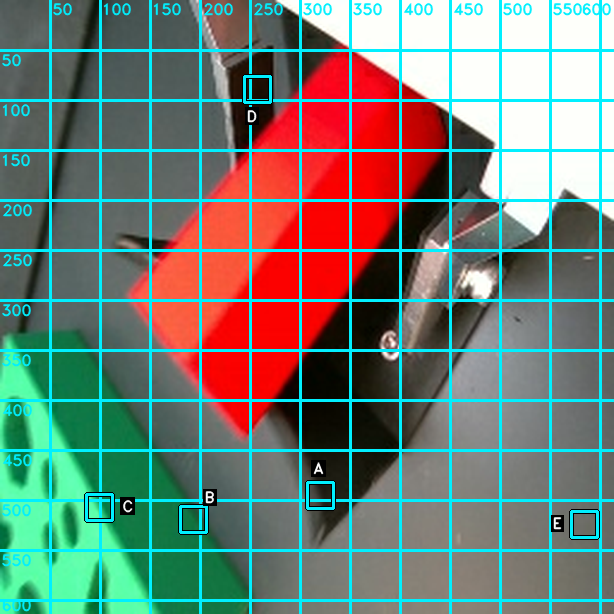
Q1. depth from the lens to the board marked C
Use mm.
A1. 214 mm, roughly.

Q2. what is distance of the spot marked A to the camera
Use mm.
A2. I'd say 111 mm.

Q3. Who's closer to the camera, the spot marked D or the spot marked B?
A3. The spot marked D is closer.

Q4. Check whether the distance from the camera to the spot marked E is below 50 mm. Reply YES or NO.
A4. NO

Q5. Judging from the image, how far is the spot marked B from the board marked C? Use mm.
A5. Close to 55 mm.

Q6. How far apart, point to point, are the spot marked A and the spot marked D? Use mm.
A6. Around 107 mm.

